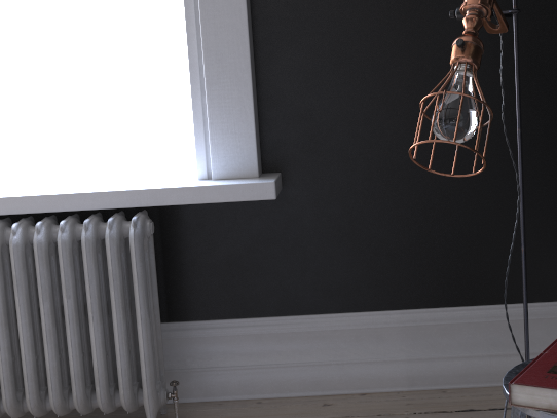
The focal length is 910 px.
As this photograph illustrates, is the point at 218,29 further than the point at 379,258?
No

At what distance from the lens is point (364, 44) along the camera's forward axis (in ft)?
11.5

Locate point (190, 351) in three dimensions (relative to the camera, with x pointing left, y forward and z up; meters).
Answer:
(0.35, 3.73, -0.58)

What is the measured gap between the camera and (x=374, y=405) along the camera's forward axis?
3542mm

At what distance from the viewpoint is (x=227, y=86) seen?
344 cm

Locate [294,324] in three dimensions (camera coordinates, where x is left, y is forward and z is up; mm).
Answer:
(-66, 3687, -464)

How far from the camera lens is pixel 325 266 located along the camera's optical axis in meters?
3.66

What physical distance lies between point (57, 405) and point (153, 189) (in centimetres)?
87

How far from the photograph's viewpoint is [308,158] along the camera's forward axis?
142 inches

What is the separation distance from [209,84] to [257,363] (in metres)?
1.14

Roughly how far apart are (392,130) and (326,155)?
0.28 meters

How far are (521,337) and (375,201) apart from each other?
2.63ft

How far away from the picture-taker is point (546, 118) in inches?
138

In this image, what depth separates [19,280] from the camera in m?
3.35

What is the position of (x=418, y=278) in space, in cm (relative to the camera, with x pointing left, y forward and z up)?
(-56, 364, -28)

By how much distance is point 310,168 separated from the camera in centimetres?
360

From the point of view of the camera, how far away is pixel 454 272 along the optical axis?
3622mm

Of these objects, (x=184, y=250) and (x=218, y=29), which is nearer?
(x=218, y=29)

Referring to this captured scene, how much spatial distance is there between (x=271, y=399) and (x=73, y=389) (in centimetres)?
79

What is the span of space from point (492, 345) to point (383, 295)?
482 millimetres
